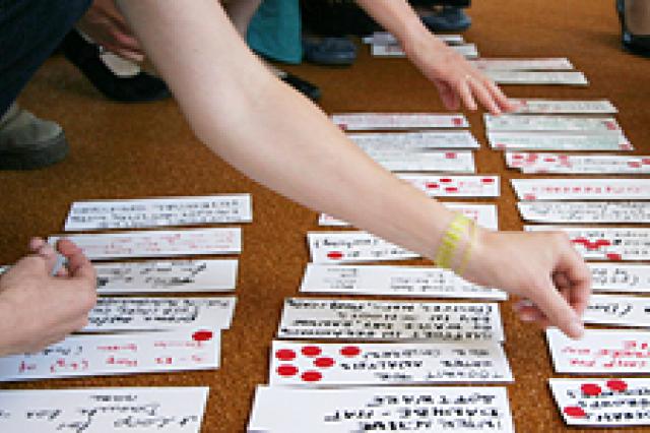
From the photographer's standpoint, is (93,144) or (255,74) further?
(93,144)

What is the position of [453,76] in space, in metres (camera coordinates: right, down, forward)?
(0.19, -0.20, 1.01)

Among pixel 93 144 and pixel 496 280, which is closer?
pixel 496 280

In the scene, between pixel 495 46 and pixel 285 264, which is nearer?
pixel 285 264

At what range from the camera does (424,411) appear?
2.44 ft

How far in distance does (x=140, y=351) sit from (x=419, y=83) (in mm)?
1081

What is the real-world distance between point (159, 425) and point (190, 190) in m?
0.56

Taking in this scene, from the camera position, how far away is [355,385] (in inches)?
30.6

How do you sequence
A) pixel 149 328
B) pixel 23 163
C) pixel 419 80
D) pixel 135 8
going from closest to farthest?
pixel 135 8 < pixel 149 328 < pixel 23 163 < pixel 419 80

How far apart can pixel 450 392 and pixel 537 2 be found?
6.19ft

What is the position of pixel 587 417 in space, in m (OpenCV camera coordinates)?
(0.28, 0.21, 0.75)

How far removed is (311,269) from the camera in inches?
39.4

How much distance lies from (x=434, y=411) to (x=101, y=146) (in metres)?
0.94

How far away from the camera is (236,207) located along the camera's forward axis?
1.17m

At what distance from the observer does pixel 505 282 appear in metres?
0.70

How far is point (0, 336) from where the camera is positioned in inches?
28.1

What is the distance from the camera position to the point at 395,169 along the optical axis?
4.15 feet

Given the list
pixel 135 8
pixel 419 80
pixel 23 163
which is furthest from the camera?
pixel 419 80

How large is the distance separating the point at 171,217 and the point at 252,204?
5.3 inches

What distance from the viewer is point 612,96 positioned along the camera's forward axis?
161cm

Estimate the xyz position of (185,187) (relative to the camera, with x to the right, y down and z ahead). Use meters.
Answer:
(-0.25, -0.05, 1.24)

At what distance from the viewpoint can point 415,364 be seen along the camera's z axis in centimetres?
81

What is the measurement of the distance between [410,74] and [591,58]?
498 millimetres
